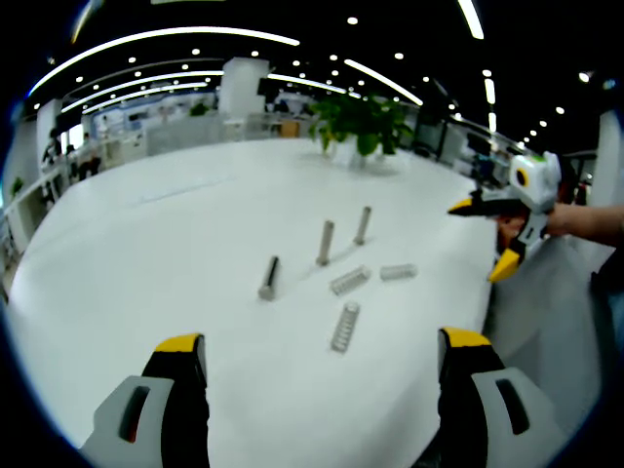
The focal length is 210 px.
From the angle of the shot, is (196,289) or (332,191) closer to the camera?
(196,289)

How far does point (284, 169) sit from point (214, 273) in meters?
0.45

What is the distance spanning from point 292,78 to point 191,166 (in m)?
5.67

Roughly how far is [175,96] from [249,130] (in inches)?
139.39

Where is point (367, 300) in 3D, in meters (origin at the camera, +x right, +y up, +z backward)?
(0.054, -0.068, -0.218)

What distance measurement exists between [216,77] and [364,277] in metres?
6.00

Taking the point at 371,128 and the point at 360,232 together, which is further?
the point at 371,128

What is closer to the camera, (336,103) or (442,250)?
(442,250)

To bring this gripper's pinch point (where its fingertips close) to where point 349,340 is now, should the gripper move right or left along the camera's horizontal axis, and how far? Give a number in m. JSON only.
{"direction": "right", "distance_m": 0.025}

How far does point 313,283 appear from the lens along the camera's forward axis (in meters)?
0.23

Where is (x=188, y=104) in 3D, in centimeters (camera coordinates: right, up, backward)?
(-324.1, 335.4, -360.9)

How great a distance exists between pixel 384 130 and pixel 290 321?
2.159ft

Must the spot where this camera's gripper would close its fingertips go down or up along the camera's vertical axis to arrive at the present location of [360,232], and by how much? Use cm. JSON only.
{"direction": "up", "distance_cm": 6.8}

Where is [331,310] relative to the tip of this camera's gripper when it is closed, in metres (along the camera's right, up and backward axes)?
(0.009, -0.014, -0.086)

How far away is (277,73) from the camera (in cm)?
418.4

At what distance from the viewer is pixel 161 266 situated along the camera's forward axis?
0.20 meters

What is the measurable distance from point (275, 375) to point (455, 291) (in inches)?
10.06

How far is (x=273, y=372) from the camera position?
0.454ft

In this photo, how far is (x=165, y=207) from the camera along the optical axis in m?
0.33

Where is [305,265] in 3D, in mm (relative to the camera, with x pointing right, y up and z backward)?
(-15, -33, -253)

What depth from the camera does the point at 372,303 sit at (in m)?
0.21

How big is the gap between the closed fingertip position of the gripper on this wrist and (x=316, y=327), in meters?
0.07

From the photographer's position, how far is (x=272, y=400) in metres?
0.12

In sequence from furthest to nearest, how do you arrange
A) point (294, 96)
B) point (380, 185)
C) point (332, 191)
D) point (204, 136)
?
point (294, 96)
point (204, 136)
point (380, 185)
point (332, 191)

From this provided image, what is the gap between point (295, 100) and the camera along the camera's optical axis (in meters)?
4.81

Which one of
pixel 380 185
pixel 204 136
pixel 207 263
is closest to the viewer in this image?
pixel 207 263

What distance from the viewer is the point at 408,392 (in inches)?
5.09
